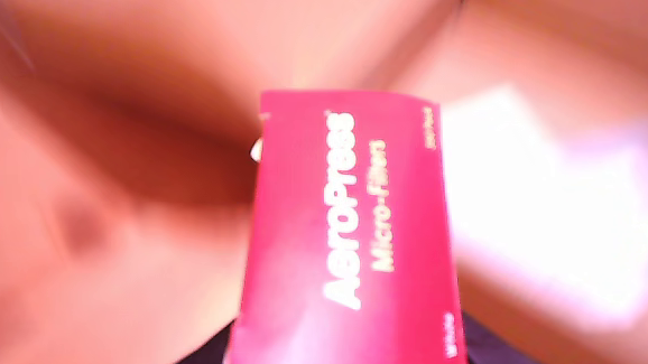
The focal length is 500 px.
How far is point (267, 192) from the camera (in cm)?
8.9
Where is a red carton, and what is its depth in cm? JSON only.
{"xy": [346, 339], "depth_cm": 7.7}
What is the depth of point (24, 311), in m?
0.246
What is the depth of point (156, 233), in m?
0.277
